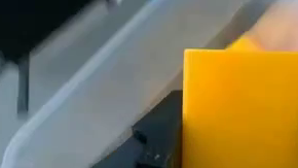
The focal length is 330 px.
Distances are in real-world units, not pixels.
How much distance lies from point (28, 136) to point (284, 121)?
0.23 metres

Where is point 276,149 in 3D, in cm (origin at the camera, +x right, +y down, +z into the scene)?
(3.2, 1.6, 8.3)

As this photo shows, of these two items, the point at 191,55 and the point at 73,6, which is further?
the point at 73,6

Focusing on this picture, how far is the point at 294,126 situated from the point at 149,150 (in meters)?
0.04

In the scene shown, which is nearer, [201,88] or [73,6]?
[201,88]

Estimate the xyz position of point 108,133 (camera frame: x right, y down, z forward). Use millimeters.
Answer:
(-40, 50, 354)

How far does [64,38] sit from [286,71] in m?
1.59

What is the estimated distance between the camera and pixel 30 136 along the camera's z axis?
10.94 inches

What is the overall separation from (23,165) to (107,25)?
1270 mm

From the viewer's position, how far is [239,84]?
0.09 metres

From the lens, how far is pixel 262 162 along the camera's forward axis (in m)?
0.08

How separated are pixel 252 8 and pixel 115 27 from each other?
1.15 meters

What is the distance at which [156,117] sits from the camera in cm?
8.8

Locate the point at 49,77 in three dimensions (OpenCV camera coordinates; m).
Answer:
(-0.444, -0.032, 1.571)

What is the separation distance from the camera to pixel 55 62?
5.183 ft

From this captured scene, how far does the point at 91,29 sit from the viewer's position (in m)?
1.55

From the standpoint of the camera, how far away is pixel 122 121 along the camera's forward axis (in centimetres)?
35.8

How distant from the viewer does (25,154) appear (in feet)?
0.94

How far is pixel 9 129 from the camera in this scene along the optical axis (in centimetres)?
162.5

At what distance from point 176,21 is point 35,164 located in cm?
17.4
